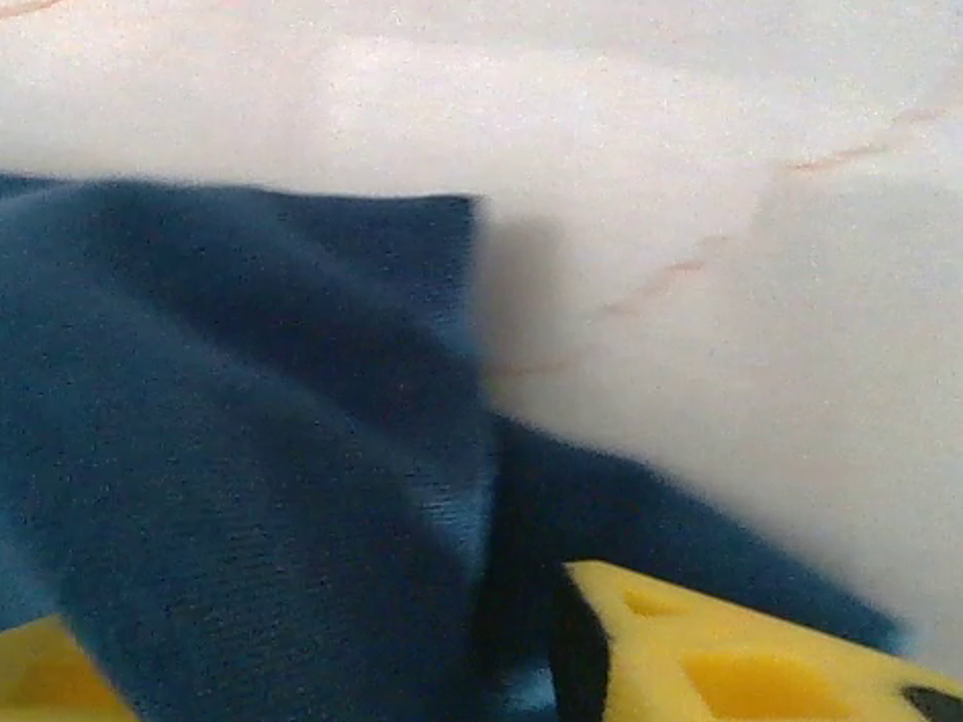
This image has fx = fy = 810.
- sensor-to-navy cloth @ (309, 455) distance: 8.2 cm
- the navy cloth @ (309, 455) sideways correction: 1.1 cm to the left
